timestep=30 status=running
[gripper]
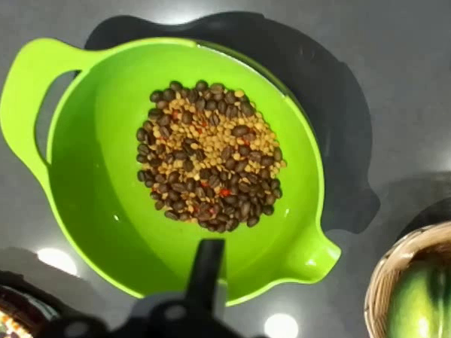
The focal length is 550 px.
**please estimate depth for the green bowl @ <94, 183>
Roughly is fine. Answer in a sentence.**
The z-distance from the camera to the green bowl @ <94, 183> is 43 cm.

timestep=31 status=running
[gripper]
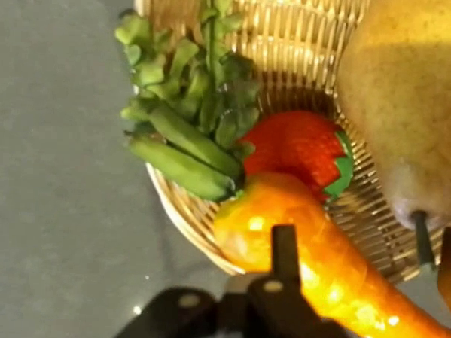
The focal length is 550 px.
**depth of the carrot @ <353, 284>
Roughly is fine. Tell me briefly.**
Measured from the camera, the carrot @ <353, 284> is 20 cm away.

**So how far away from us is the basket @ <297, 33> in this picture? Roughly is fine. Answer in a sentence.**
Looking through the camera, the basket @ <297, 33> is about 24 cm away.

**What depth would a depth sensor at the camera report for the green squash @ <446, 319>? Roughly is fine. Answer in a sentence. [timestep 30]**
The green squash @ <446, 319> has a depth from the camera of 36 cm.

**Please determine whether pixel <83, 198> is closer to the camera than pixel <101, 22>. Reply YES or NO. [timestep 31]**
NO

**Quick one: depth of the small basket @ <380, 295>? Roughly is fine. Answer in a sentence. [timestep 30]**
The range from the camera to the small basket @ <380, 295> is 40 cm.

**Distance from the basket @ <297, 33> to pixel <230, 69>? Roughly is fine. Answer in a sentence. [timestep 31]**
The actual distance between pixel <230, 69> and the basket @ <297, 33> is close to 5 cm.

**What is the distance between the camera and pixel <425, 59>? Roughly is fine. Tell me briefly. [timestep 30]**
By my estimate, pixel <425, 59> is 39 cm from the camera.

